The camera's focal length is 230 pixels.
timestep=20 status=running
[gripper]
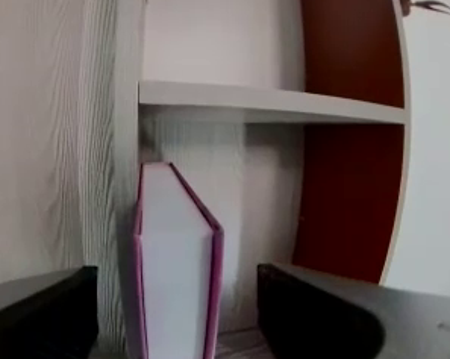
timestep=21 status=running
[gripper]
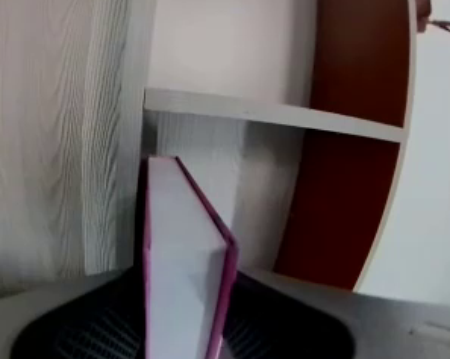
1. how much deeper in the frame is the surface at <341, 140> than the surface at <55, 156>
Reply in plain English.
7.1 centimeters.
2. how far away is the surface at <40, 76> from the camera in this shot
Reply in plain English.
About 15.6 centimeters.
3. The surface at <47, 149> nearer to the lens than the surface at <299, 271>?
yep
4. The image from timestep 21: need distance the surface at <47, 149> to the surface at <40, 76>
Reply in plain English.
7.1 centimeters
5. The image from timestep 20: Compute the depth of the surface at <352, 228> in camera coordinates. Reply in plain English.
22.7 centimeters or so.
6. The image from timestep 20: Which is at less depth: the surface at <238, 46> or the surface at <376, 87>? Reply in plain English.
The surface at <376, 87>, by the look of it.
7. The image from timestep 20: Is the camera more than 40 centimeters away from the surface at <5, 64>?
nope
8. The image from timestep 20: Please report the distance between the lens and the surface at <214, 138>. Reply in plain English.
Depth: 24.3 centimeters.
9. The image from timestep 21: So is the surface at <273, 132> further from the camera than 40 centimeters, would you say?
nope
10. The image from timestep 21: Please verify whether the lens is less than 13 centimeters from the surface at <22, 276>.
nope
